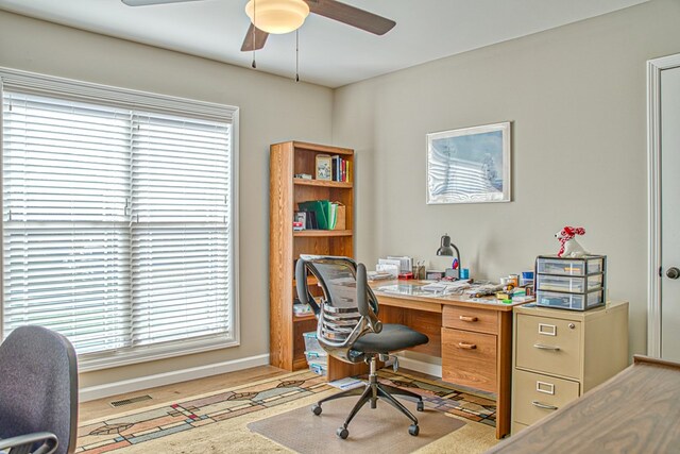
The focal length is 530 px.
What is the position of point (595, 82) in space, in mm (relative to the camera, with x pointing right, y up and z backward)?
(1588, 898, -3270)

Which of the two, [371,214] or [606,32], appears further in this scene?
[371,214]

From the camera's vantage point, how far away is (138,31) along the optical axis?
350 centimetres

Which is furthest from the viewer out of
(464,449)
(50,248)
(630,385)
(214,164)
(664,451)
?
(214,164)

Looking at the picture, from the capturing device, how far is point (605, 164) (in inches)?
127

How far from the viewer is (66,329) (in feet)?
11.2

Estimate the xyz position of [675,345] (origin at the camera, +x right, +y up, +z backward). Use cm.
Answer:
(187, -66, -294)

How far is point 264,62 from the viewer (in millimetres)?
4164

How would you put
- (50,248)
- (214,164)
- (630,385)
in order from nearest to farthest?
(630,385), (50,248), (214,164)

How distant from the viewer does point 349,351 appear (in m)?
3.05

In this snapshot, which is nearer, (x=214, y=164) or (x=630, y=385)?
(x=630, y=385)

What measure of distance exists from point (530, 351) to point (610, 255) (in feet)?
2.94

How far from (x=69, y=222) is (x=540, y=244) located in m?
3.11

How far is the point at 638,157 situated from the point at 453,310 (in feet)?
4.62

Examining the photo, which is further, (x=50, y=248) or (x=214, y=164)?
(x=214, y=164)

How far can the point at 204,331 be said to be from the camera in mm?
4090

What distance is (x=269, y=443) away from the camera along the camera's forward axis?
2.83 m

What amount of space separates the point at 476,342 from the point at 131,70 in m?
2.94

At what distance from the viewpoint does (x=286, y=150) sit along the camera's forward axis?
427cm

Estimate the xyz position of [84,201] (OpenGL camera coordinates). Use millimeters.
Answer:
(-1692, 169, -3482)

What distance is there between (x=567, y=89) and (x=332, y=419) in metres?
2.56

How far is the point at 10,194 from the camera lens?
322 centimetres

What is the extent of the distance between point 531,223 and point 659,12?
1.43 metres
